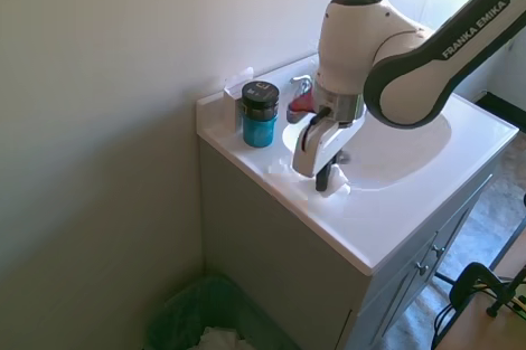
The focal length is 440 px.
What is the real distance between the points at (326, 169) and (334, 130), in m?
0.10
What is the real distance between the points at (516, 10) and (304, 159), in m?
0.33
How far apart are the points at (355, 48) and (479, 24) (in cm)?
16.6
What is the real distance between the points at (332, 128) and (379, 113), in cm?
12.5
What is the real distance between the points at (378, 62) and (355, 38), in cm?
5.0
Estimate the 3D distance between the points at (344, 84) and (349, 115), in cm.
5.3
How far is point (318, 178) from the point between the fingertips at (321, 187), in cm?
3.4
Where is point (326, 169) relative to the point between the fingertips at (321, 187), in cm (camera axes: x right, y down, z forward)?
0.6, -3.3, -5.6
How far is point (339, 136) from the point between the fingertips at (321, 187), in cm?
12.8
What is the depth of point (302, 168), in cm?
66.1
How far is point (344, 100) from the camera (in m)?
0.64
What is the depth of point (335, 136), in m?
0.69
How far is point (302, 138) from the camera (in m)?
0.63
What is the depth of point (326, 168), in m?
0.74
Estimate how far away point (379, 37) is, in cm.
59.7
